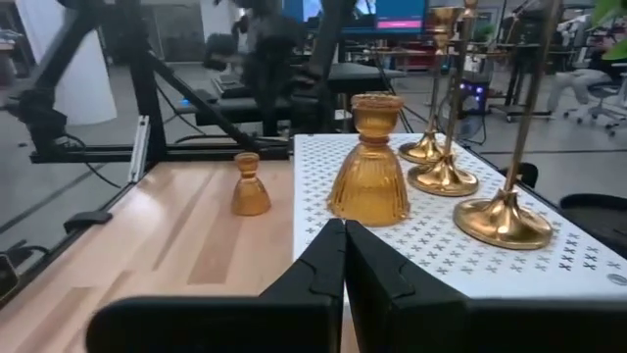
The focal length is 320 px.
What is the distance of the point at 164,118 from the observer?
71.7 cm

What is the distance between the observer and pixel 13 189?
8.047 ft

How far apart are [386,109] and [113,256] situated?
0.402m

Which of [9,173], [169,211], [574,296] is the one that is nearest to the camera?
[574,296]

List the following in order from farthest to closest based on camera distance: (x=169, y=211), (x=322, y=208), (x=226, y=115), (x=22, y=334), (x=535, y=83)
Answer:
1. (x=226, y=115)
2. (x=169, y=211)
3. (x=22, y=334)
4. (x=322, y=208)
5. (x=535, y=83)

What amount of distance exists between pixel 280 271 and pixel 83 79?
4133 millimetres

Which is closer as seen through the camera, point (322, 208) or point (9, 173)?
point (322, 208)

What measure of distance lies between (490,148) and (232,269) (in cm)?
359.8

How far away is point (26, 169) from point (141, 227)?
129.39 inches

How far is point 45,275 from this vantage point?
38.5 cm

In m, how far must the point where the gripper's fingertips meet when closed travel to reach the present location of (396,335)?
0.054

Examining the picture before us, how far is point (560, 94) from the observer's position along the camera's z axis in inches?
163.52

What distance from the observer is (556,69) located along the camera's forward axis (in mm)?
4062

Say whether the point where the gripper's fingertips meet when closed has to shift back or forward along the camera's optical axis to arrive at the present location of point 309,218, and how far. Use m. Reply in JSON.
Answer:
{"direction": "forward", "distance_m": 0.142}

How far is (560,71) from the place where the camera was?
13.249ft

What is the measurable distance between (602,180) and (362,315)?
3.555m

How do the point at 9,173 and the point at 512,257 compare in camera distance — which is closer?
the point at 512,257

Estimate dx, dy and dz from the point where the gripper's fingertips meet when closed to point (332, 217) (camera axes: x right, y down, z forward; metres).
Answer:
(0.004, 0.012, 0.144)

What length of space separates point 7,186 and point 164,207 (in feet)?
9.573

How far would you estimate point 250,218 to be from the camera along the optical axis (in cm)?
51.2

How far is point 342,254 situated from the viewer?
77mm

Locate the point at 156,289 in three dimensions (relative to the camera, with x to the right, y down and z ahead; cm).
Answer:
(-18.3, 12.8, 36.5)

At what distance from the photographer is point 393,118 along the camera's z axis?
23.2 centimetres

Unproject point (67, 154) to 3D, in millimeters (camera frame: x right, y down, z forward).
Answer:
(-566, -55, 718)

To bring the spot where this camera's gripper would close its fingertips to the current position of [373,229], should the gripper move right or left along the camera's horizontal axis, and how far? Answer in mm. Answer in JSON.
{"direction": "right", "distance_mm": 33}

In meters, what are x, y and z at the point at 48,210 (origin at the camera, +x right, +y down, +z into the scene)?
(-1.836, 0.217, 2.166)
